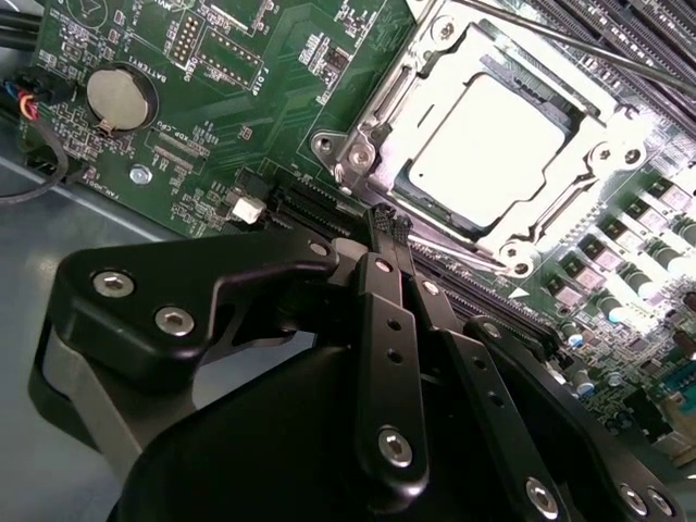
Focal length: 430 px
Query: Please determine how far apart pixel (393, 325) and the cpu cover at (375, 114) are. Give it in centimeters. Tell me briefly.
Result: Best guess: 7.6 cm.
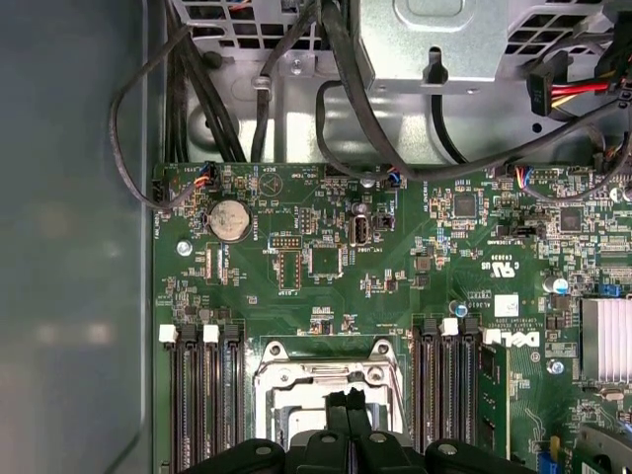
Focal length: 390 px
Query: Please determine how far apart pixel (602, 325) and pixel (278, 15) are. Give it in centimeters. Tell me briefly.
Result: Best guess: 22.0 cm.
